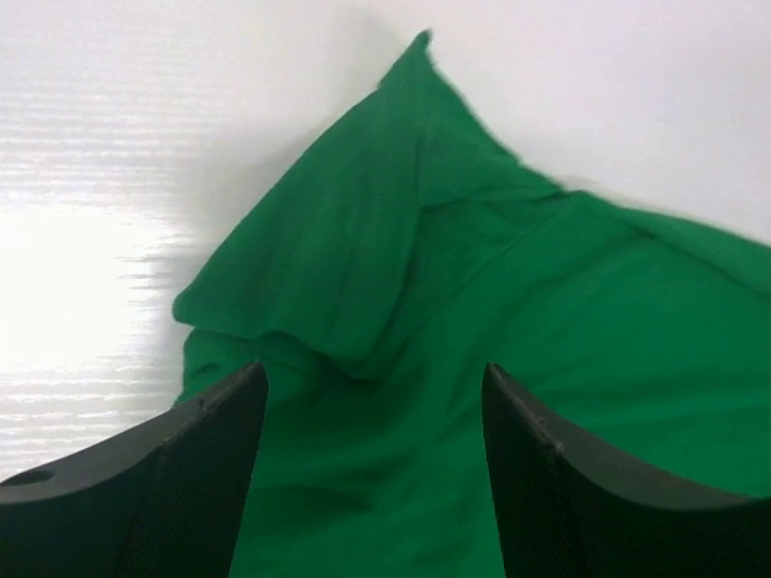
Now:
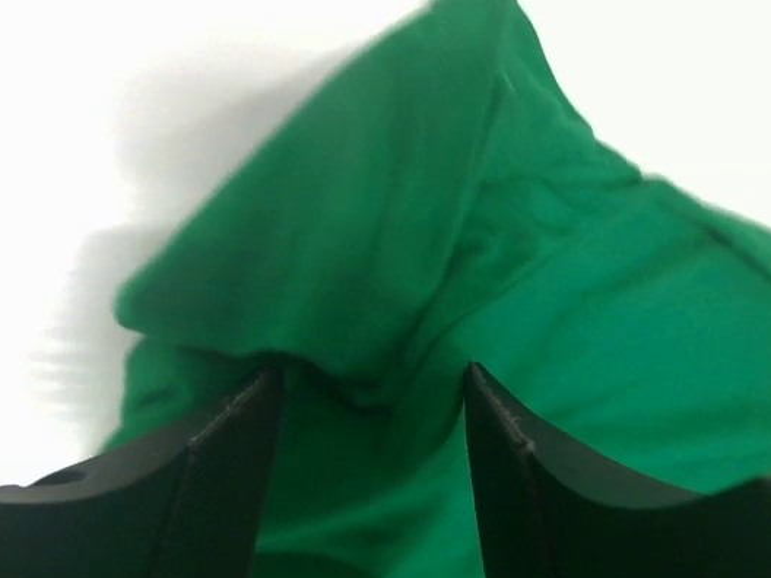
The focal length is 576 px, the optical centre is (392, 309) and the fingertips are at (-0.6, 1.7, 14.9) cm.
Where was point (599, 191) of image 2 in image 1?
[529, 206]
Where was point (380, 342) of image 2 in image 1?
[362, 333]
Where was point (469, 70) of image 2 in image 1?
[404, 132]
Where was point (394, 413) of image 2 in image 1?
[383, 384]
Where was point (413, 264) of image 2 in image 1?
[381, 276]
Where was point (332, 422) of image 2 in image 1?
[330, 387]
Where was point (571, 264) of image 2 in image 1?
[515, 264]
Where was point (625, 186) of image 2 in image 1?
[552, 200]
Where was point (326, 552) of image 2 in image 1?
[325, 485]
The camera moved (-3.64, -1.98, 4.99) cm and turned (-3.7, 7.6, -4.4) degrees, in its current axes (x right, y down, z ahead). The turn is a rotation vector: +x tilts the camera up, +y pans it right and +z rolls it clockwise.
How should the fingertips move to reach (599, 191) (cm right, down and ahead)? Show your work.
Match in image 1: (529, 206)
Lens distortion: small
With the camera's turn undone = (529, 206) rotated by (3.7, -7.6, 4.4) degrees = (460, 178)
Shift in x = 460 - 599 = -139 px
Pixels from centre = 460 - 392 = 68 px
Depth = (focal length * move right - pixels from centre * move ahead) / shift = (576 * (-3.64) - 68 * 4.99) / (-139) = (-2096.64 - 339.32) / (-139) = -2435.96 / (-139) = 17.5 cm
Right of the camera = (x - centre x) * depth / focal length = (599 - 392) * 17.5 / 576 = 6.3 cm
Down from the camera = (y - centre y) * depth / focal length = (191 - 309) * 17.5 / 576 = -3.6 cm
From the fingertips = (right, down, depth) - fingertips = (6.3, -3.6, 17.5) - (-0.6, 1.7, 14.9) = (6.9, -5.3, 2.6) cm
Is that point where the fingertips would close? no
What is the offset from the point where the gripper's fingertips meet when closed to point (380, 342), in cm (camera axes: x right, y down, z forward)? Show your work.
Match in image 1: (362, 333)
Lens distortion: small
With the camera's turn undone = (362, 333) rotated by (3.7, -7.6, 4.4) degrees = (284, 290)
Shift in x = 284 - 380 = -96 px
Pixels from centre = 284 - 392 = -108 px
Depth = (focal length * move right - pixels from centre * move ahead) / shift = (576 * (-3.64) - (-108) * 4.99) / (-96) = (-2096.64 - (-538.92)) / (-96) = -1557.72 / (-96) = 16.2 cm
Right of the camera = (x - centre x) * depth / focal length = (380 - 392) * 16.2 / 576 = -0.3 cm
Down from the camera = (y - centre y) * depth / focal length = (342 - 309) * 16.2 / 576 = 0.9 cm
From the fingertips = (right, down, depth) - fingertips = (-0.3, 0.9, 16.2) - (-0.6, 1.7, 14.9) = (0.3, -0.8, 1.3) cm
Is that point where the fingertips would close? maybe
